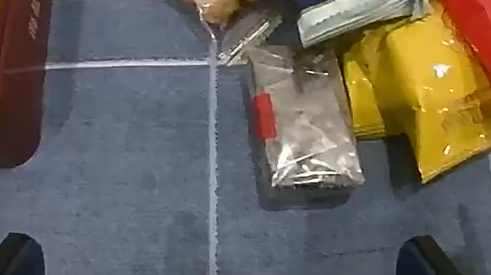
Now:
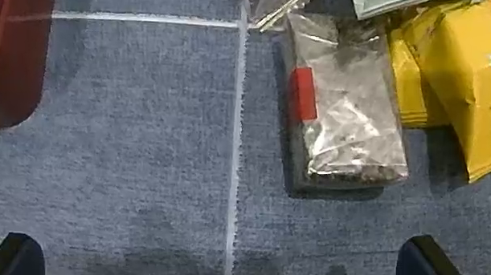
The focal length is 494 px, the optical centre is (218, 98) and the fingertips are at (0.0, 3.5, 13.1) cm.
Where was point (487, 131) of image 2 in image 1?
[436, 134]
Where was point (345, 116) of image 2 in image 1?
[303, 133]
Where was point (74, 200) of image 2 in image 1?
[73, 224]
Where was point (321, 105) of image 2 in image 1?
[281, 125]
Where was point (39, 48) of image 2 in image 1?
[35, 95]
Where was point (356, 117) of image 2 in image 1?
[313, 132]
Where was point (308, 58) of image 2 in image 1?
[267, 84]
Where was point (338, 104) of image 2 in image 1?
[296, 123]
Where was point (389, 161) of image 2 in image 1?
[345, 169]
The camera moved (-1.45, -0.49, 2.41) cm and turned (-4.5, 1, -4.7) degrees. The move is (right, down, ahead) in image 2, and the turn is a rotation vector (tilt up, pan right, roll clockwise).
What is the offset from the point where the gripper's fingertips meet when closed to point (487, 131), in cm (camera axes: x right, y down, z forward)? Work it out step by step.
Match in image 1: (436, 134)
Lens distortion: too large to triangulate
Depth by eye ≈ 15.4 cm
Right of the camera ≈ 9.4 cm
Down from the camera ≈ 1.1 cm
Offset = (right, down, depth) - fingertips = (9.4, 1.1, 15.4) - (0.0, 3.5, 13.1) = (9.4, -2.4, 2.3) cm
Between the fingers? no
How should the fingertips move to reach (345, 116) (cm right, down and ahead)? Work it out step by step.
Match in image 1: (303, 133)
Lens distortion: small
Corrected for the turn = (303, 133) rotated by (4.5, -1, 4.7) degrees = (292, 101)
Shift in x = 292 - 345 = -53 px
Pixels from centre = 292 - 218 = 74 px
Depth = (focal length * move right - pixels from centre * move ahead) / shift = (494 * (-1.45) - 74 * 2.41) / (-53) = (-716.3 - 178.34) / (-53) = -894.64 / (-53) = 16.9 cm
Right of the camera ≈ 4.5 cm
Down from the camera ≈ 0.6 cm
Offset = (right, down, depth) - fingertips = (4.5, 0.6, 16.9) - (0.0, 3.5, 13.1) = (4.5, -2.9, 3.8) cm
Between the fingers? no
